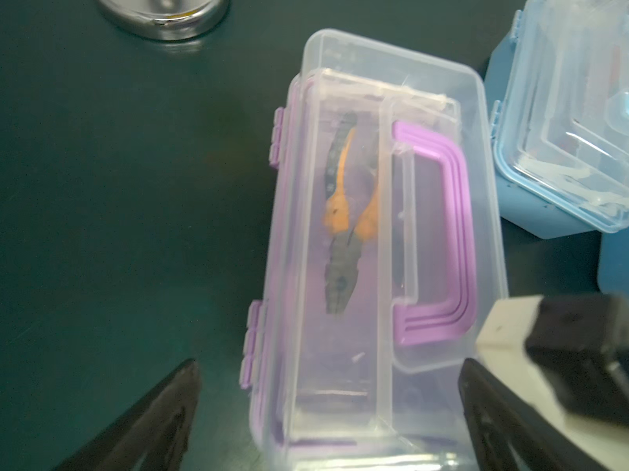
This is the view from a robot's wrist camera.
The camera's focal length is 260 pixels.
Measured in 3D, the distance from the surface at (457, 416) to the surface at (157, 406) is one hundred seventy-one millimetres.
The surface at (152, 28) is at a depth of two hundred eighty-four millimetres.
The distance between the lens and the surface at (586, 324) is ninety-one millimetres.
From the camera's viewpoint, the closer of the surface at (523, 110) and the surface at (295, 22) is the surface at (523, 110).
The estimated distance from the surface at (523, 110) to the surface at (231, 307) is three hundred twenty-seven millimetres.
